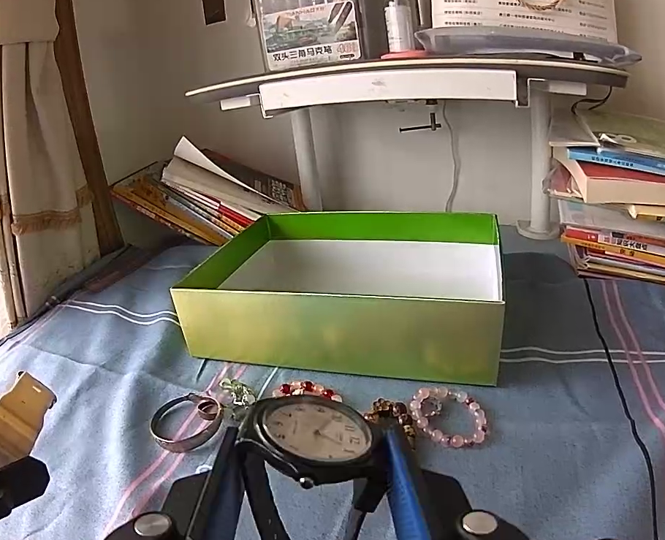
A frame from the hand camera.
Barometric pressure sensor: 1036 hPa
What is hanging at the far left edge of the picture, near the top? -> A cream curtain
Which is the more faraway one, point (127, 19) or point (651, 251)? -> Point (127, 19) is the more distant one.
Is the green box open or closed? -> Open, with no lid on
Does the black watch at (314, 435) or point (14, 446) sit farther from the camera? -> Farther: point (14, 446)
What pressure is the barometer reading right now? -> The barometer is reading 1036 hPa.
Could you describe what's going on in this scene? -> A gripper is holding a wristwatch above a blue cloth with a few bracelets and other jewellery on it. Behind them is a green box, with books piled on both sides and a small raised table at the back. A pale curtain hangs on the left.
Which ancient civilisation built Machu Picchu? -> Machu Picchu was built by the Inca.
